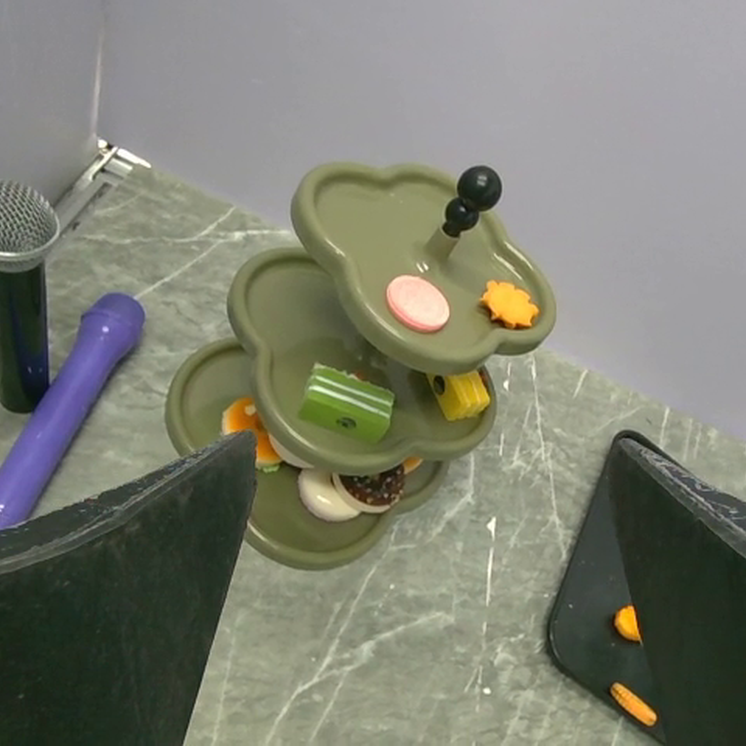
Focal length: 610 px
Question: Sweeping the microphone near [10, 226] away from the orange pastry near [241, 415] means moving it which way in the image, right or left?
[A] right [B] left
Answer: B

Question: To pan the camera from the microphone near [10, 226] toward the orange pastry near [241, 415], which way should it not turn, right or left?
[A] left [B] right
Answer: A

